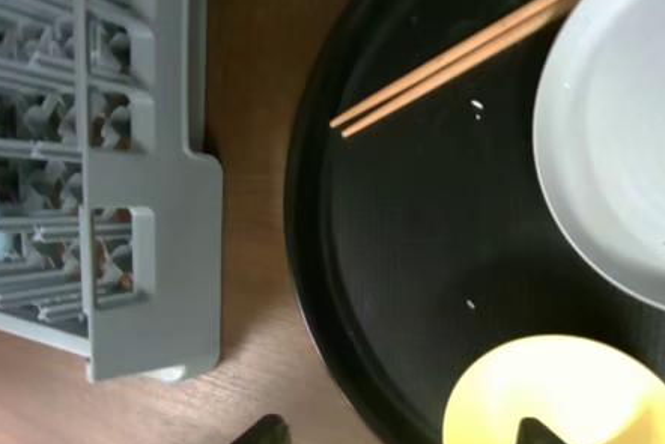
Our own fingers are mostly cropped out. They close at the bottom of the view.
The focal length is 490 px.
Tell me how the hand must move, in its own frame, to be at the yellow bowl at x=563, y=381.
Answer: 91 millimeters right / 102 millimeters down / 148 millimeters forward
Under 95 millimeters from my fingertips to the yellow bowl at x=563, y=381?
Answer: No
